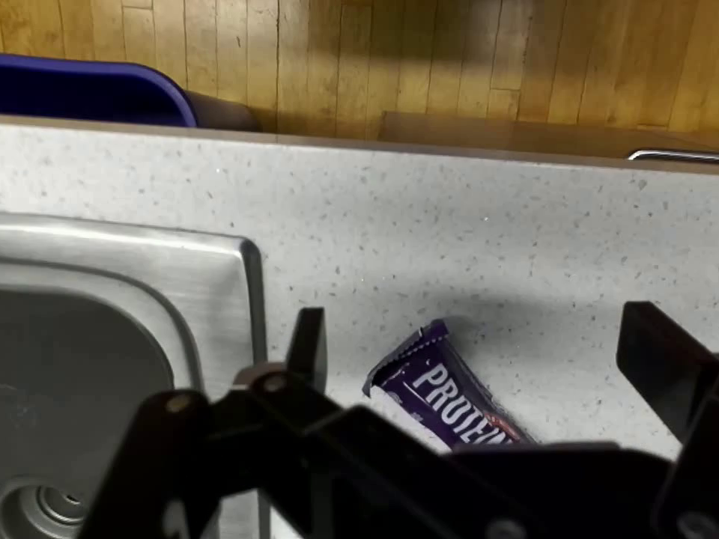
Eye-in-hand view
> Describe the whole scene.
A dark gripper is held over a speckled off-white counter, where a purple protein bar wrapper lies partly hidden behind it. A stainless steel sink is set into the counter on the left. Beyond the counter's edge are a wood-plank floor and part of a blue bin.
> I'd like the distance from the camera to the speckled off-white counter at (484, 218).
0.252 m
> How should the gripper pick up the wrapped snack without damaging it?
Gently, without squeezing hard
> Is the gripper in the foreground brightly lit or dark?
Very dark, almost black
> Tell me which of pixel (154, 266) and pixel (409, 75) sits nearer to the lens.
Pixel (154, 266)
